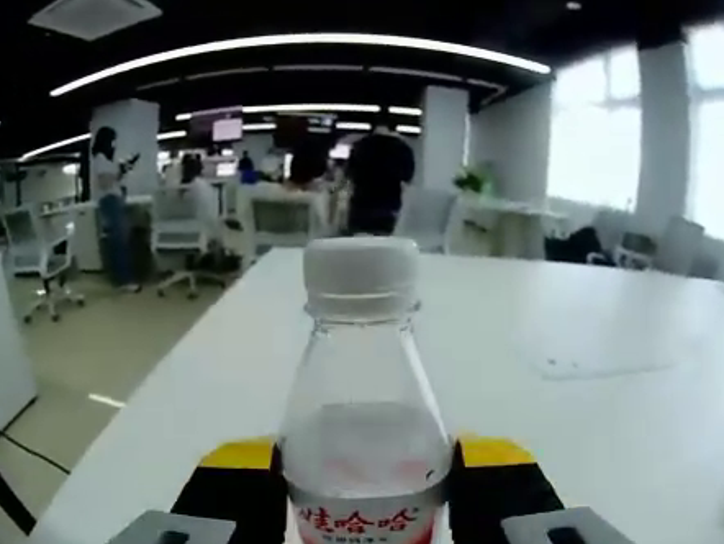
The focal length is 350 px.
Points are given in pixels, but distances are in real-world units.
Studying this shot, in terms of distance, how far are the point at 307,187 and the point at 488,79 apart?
4.33 meters

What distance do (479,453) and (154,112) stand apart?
229.97 inches

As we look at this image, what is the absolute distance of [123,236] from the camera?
8.911 feet

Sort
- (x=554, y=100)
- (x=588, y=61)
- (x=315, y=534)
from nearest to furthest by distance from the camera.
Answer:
(x=315, y=534) → (x=588, y=61) → (x=554, y=100)

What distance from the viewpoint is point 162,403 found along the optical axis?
0.28 m

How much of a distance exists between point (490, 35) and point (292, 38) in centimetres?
236.0

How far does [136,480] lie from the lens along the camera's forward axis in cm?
18.5

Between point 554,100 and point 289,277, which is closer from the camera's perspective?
point 289,277

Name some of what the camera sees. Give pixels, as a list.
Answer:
- water bottle [364, 443]

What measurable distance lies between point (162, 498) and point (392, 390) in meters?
0.22

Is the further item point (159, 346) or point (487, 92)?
point (487, 92)

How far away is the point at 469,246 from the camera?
13.780 feet

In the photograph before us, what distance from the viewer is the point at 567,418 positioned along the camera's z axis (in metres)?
0.28

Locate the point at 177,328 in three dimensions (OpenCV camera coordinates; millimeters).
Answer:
(-1287, 383, 2170)

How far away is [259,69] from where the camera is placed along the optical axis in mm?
4364

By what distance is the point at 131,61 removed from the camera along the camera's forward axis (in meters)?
3.02

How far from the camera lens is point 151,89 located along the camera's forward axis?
423.7 centimetres

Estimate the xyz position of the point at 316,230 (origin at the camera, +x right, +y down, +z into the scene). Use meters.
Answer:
(-0.275, -0.257, 2.121)
